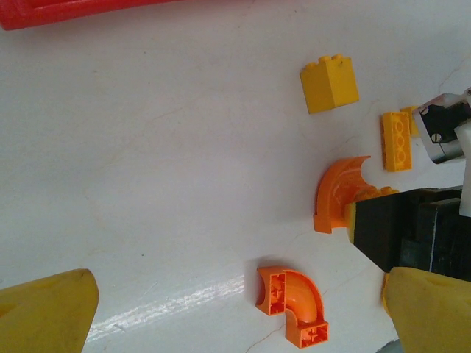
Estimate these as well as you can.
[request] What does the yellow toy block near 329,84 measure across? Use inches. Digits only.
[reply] 1.7
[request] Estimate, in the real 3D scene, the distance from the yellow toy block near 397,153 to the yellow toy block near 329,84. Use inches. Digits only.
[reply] 5.1
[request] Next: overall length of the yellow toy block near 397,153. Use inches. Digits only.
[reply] 2.5
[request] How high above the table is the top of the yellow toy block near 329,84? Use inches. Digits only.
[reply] 1.2
